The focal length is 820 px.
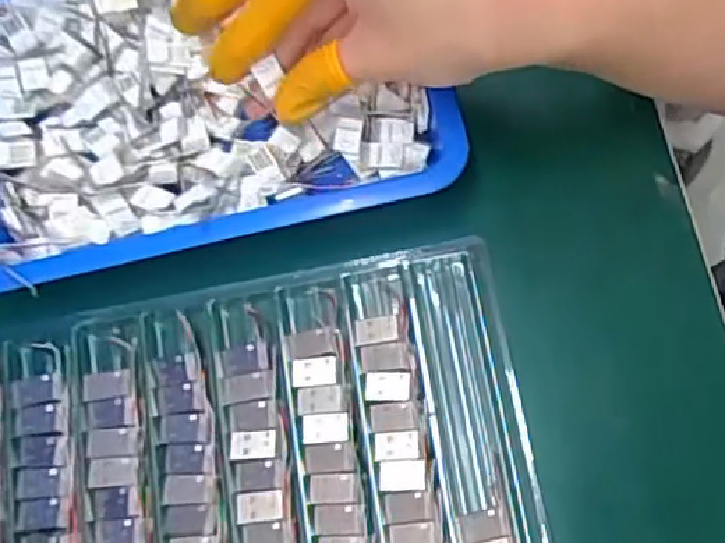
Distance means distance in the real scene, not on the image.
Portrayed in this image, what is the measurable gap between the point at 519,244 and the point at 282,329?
0.357ft

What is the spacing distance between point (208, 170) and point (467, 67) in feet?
0.420

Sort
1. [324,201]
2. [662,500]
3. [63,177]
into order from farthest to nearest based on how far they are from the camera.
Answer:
[63,177]
[324,201]
[662,500]

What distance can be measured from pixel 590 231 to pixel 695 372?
0.079 metres

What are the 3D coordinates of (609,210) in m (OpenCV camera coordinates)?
(0.112, -0.028, 0.364)

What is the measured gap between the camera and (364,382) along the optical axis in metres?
0.344

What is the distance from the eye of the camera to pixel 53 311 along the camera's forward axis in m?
0.381

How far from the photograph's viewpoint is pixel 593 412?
12.94 inches

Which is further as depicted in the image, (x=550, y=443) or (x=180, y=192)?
(x=180, y=192)

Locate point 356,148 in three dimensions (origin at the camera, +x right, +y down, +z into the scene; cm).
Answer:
(0.0, -5.4, 38.2)

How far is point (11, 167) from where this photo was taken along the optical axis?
0.397m

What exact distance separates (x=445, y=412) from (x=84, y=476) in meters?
0.145

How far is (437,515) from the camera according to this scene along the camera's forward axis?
31.4 centimetres

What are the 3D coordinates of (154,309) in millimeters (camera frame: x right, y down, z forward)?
(-85, 18, 372)

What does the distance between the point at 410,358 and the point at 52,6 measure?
0.239 meters

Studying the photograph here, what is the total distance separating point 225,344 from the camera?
363 mm

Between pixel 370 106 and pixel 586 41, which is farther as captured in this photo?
pixel 370 106

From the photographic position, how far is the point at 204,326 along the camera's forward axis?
367 millimetres

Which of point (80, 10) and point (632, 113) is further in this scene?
point (80, 10)

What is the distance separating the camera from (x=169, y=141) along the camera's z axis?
0.394m

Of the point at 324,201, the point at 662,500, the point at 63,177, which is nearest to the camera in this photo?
the point at 662,500

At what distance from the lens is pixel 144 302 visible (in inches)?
14.76

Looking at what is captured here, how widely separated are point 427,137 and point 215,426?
15.5cm
